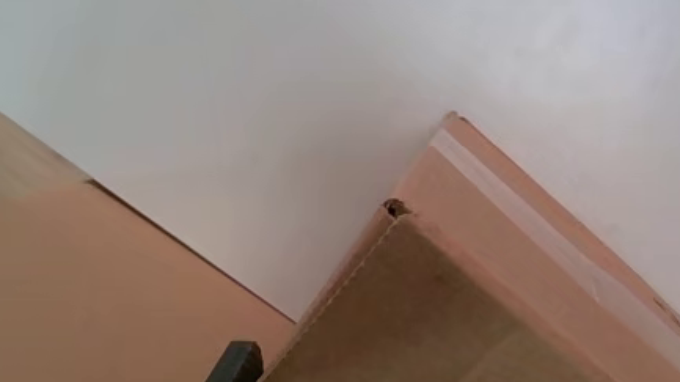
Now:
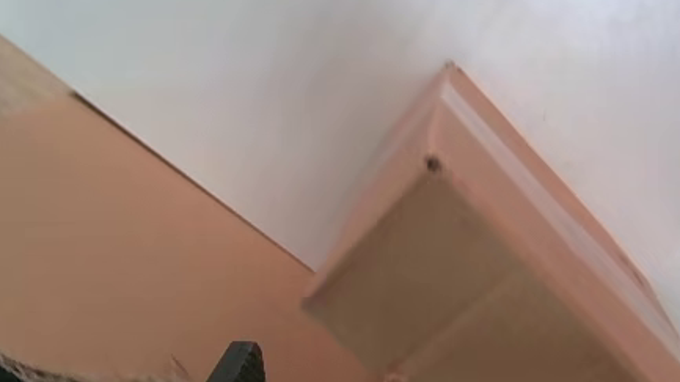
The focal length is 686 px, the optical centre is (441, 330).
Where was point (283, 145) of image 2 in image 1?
[307, 224]
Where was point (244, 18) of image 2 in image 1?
[266, 95]
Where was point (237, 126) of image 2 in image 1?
[260, 206]
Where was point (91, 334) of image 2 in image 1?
out of view
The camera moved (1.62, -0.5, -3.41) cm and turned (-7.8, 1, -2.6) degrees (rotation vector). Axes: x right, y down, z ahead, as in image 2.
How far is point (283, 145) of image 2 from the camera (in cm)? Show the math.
In image 1: (307, 224)
Lens distortion: small
Without the rotation = (307, 224) rotated by (7.8, -1, 2.6) degrees = (297, 119)
Parallax in y = 119 - 145 = -26 px
Pixels from centre = 119 - 330 = -211 px
Depth = (focal length * move down - pixels from centre * move ahead) / parallax = (686 * (-0.5) - (-211) * (-3.41)) / (-26) = (-343 - 719.51) / (-26) = -1062.51 / (-26) = 40.9 cm
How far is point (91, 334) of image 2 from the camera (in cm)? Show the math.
In image 1: out of view, so can't triangulate
Estimated depth ≈ 26.4 cm
